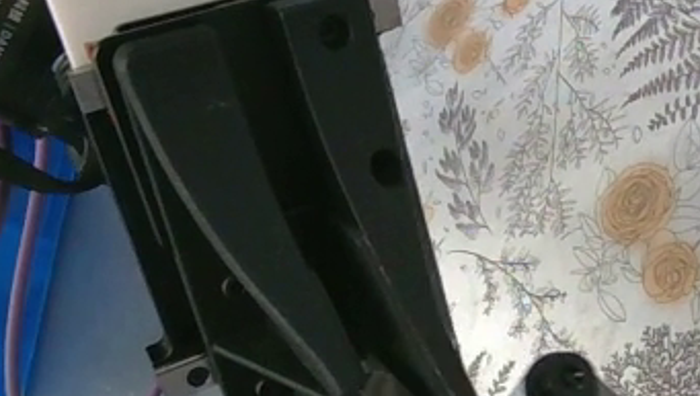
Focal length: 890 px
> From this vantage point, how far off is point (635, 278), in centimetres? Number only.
36.9
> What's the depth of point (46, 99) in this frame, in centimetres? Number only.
27.2
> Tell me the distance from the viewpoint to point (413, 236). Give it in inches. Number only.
7.9
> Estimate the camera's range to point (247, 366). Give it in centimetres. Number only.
22.9
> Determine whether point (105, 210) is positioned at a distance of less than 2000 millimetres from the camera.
Yes
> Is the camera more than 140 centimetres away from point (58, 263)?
No
